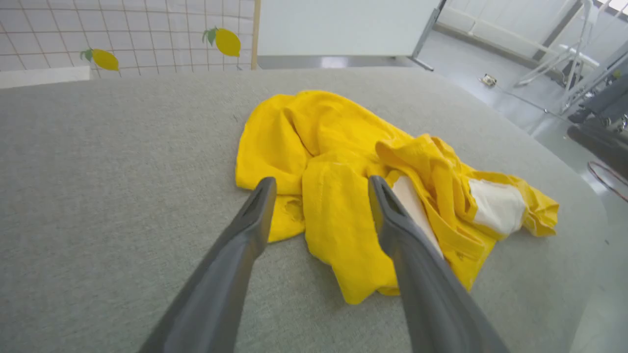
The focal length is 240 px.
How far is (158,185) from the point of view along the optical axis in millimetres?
182

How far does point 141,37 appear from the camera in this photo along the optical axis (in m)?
0.64

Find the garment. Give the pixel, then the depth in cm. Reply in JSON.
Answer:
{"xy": [314, 137], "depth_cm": 22.9}

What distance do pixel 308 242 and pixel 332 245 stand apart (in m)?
0.02

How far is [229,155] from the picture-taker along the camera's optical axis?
223 mm

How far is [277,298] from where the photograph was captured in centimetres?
15.2

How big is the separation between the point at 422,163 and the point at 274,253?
0.13m

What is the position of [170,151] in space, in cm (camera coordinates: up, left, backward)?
(1.5, 12.5, -20.8)

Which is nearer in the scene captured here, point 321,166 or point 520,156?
point 321,166

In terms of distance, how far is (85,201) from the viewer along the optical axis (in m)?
0.16

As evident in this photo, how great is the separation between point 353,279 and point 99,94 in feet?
0.99

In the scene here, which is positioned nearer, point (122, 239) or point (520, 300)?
point (122, 239)

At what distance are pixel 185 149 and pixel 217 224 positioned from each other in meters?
0.08

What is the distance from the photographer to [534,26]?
2.53 meters

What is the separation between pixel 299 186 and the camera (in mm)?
196

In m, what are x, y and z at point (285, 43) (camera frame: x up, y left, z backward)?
(0.566, 0.124, -1.077)

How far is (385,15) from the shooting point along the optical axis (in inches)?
49.51

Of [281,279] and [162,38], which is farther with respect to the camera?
[162,38]
